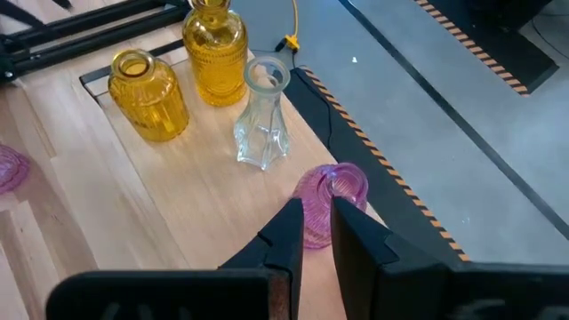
1. My camera shows the yellow vase @ (145, 92); should I move up or down in this frame to point straight at it?
up
2. Distance the end effector must still advance to come level with the yellow vase @ (145, 92)? [cm]
16.4 cm
3. What left-right shift would put the TCP in line with the pink ribbed vase @ (339, 180)? [cm]
right by 2.3 cm
4. Do you need to move left to be aligned with the yellow vase @ (145, 92)? Return a boolean.
true
5. Moving forward 3.6 cm along where it's aimed, does the hand stay short of the pink ribbed vase @ (339, 180)? Return a boolean.
true
